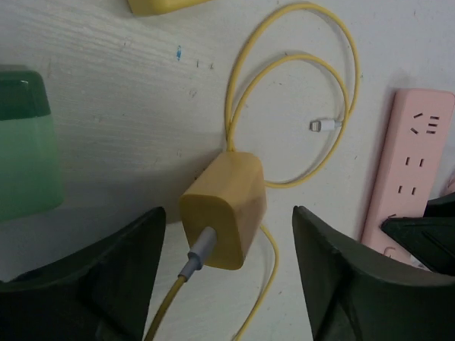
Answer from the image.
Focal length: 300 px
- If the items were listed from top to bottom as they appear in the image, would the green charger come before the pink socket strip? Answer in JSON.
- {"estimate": "no"}
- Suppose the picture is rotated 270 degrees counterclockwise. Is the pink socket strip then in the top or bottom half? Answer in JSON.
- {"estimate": "bottom"}
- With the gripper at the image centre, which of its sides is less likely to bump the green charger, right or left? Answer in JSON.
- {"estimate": "right"}
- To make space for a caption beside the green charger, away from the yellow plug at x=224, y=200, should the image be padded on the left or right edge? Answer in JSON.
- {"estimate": "left"}
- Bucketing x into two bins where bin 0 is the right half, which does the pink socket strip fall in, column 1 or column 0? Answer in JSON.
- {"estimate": "column 0"}
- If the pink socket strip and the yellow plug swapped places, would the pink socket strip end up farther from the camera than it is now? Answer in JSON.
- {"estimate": "no"}
